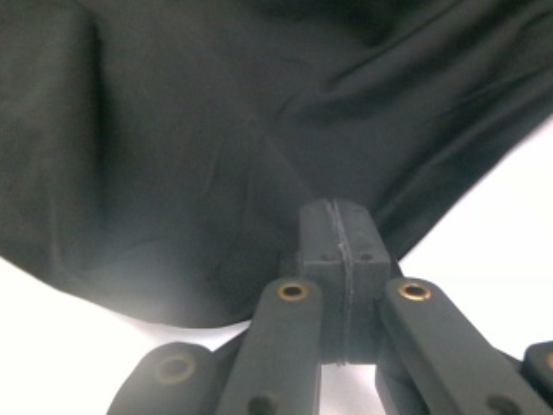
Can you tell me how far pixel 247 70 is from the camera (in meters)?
0.179

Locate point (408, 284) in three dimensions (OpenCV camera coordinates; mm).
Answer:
(26, 15, 71)

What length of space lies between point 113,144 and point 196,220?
57 millimetres

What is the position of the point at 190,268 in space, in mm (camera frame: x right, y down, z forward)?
(-34, 25, 153)

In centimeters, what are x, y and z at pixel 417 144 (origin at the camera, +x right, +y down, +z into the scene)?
(6.1, -2.7, 15.9)

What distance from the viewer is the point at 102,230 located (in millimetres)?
167

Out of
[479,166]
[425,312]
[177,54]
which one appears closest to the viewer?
[425,312]

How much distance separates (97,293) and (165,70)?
105 mm

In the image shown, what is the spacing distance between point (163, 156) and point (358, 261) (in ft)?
0.401

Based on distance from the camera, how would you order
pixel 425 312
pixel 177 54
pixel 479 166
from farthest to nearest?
1. pixel 177 54
2. pixel 479 166
3. pixel 425 312

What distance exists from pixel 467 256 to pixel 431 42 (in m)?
0.099

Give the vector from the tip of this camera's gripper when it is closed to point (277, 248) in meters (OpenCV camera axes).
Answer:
(-0.014, 0.010, 0.037)

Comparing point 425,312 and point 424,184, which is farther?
point 424,184

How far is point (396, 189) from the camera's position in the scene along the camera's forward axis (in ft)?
0.490

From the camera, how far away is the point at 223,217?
6.24 inches

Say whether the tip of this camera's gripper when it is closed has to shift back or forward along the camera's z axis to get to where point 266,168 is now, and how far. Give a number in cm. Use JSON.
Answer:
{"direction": "forward", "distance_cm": 4.9}

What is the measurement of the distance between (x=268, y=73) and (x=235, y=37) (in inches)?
1.07

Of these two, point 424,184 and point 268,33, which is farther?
point 268,33

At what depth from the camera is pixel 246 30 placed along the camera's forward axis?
0.186 meters

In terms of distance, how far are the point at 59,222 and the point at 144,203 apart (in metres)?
0.034

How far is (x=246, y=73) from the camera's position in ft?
0.585

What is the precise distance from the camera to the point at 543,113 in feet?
0.508

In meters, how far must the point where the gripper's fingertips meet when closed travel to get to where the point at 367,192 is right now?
0.046

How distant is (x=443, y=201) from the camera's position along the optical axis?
141 mm

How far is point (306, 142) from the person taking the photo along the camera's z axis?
163mm

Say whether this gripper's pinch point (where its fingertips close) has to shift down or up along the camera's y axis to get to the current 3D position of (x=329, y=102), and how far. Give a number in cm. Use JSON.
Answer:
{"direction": "up", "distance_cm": 5.4}
